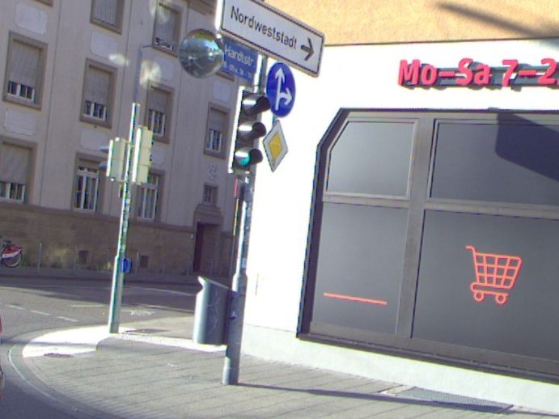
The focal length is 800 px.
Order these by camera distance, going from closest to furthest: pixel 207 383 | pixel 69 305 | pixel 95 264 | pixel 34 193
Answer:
pixel 207 383 < pixel 69 305 < pixel 34 193 < pixel 95 264

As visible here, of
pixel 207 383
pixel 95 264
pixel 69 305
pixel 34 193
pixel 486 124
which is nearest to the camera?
pixel 207 383

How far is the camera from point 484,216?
9337mm

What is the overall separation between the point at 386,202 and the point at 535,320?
232cm

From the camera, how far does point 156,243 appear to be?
33420 mm

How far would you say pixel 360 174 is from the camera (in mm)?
10256

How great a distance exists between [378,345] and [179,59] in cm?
419

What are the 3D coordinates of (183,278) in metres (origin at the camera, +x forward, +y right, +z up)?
(34.49, -4.12, -2.90)

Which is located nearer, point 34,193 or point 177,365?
point 177,365

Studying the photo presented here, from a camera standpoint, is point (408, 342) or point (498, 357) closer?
point (498, 357)

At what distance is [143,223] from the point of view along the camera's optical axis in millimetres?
32969

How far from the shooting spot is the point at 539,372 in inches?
348

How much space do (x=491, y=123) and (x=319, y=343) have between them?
3409 mm

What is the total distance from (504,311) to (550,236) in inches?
38.2

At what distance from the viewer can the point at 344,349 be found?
1007 centimetres

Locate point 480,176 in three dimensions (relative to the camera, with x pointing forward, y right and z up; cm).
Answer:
(944, 239, 37)

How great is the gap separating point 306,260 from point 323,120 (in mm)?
1769

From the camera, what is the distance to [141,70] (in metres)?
32.2

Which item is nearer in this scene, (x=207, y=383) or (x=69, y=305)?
(x=207, y=383)

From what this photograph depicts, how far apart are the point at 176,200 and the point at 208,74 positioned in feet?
87.3

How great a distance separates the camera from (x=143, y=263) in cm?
3307

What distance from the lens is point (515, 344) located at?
901cm

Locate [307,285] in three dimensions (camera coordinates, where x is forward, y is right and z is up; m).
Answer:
(10.52, 0.38, -0.97)
